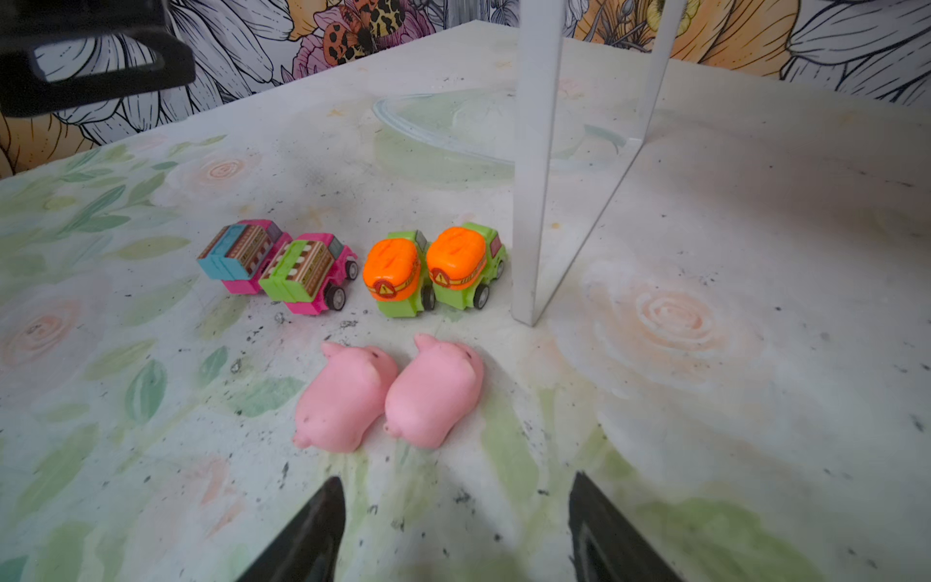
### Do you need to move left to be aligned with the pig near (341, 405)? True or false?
true

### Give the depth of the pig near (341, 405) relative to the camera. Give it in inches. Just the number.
5

